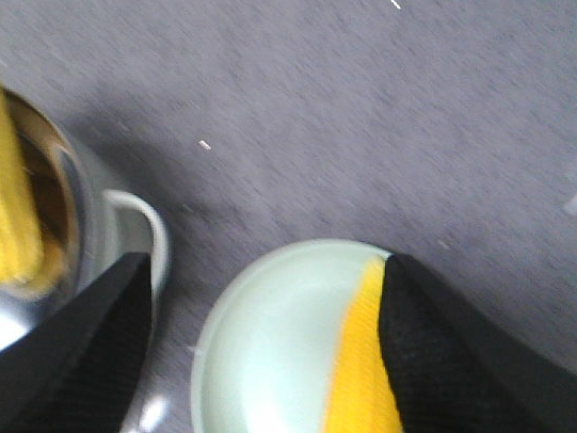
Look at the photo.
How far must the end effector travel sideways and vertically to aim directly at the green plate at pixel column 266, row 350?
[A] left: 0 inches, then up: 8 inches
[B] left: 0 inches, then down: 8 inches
B
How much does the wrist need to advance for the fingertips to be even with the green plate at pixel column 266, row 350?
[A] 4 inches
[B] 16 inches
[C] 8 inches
C
